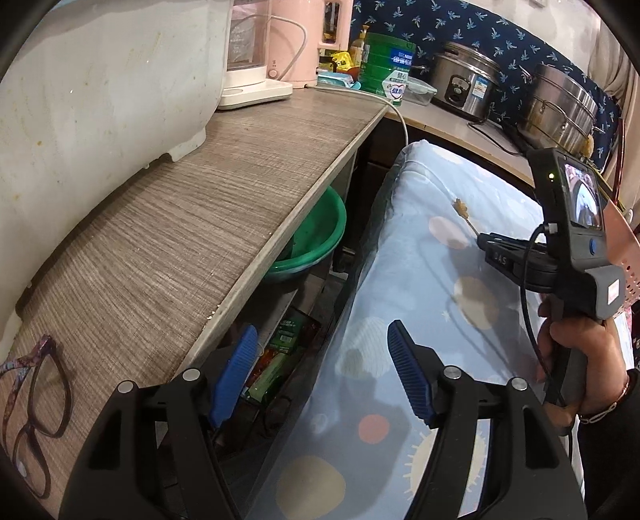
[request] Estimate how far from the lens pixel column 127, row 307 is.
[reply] Approximately 10.1 centimeters
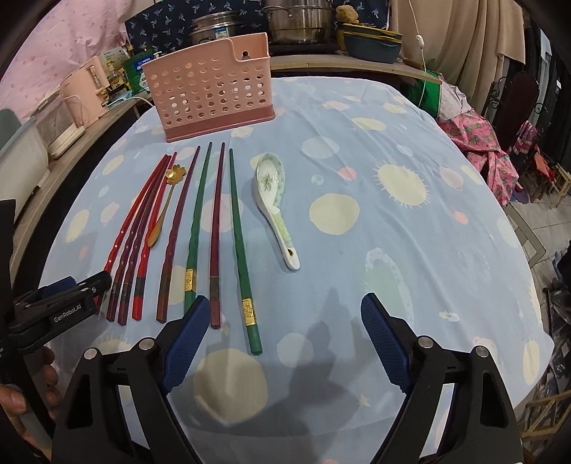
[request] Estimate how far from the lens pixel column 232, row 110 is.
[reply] Approximately 28.3 centimeters
